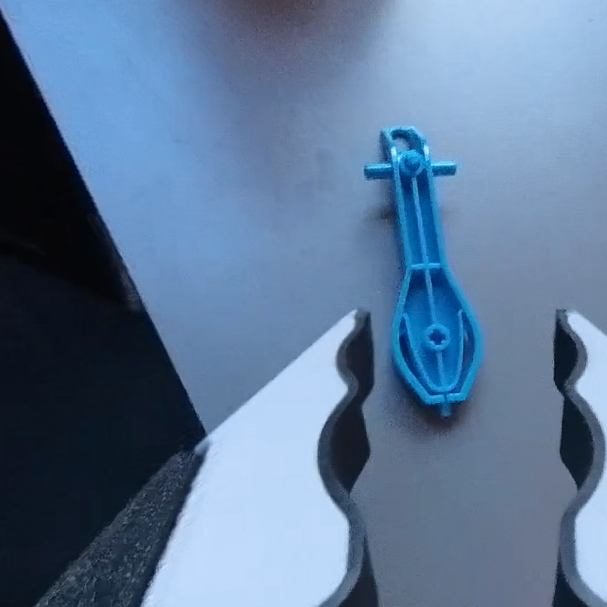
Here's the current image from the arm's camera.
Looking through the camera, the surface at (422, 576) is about 6.0 inches away.
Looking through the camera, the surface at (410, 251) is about 7.2 inches away.
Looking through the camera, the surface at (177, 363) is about 7.3 inches away.
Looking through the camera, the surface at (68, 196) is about 17.9 inches away.
